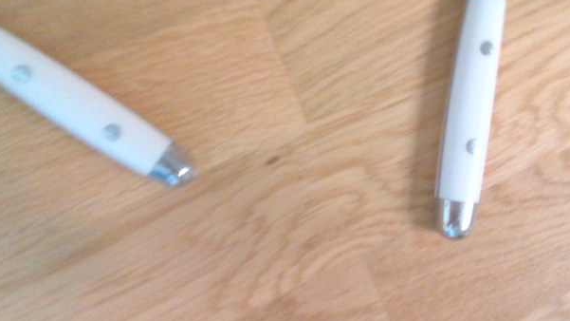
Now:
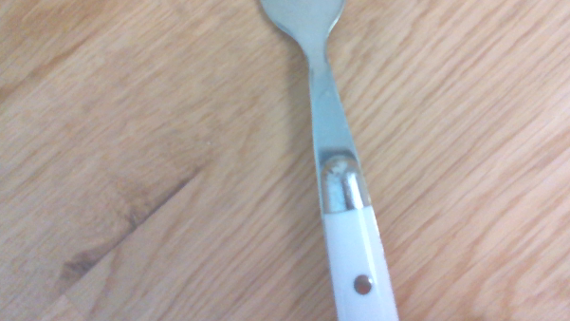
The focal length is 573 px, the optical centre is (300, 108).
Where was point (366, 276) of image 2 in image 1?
[490, 44]
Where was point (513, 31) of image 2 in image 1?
out of view
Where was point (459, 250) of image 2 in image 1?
[540, 60]
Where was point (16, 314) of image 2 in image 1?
out of view
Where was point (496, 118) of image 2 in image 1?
out of view
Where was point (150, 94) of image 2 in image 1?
out of view
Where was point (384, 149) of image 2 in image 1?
out of view
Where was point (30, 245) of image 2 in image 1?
out of view
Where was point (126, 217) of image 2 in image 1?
out of view
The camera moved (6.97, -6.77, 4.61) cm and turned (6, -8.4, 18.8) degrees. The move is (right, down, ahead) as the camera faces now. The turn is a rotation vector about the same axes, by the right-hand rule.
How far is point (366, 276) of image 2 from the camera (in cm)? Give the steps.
In image 1: (490, 44)
Lens distortion: small
With the camera's turn undone = (490, 44) rotated by (-6, 8.4, -18.8) degrees = (561, 27)
Parallax in y = 27 - 276 = -249 px
Pixels from centre = 27 - 108 = -81 px
Depth = (focal length * move down - pixels from centre * move ahead) / parallax = (573 * (-6.77) - (-81) * 4.61) / (-249) = (-3879.21 - (-373.41)) / (-249) = -3505.8 / (-249) = 14.1 cm
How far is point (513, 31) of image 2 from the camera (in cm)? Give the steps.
In image 1: out of view, so can't triangulate
Depth by eye: about 16.2 cm
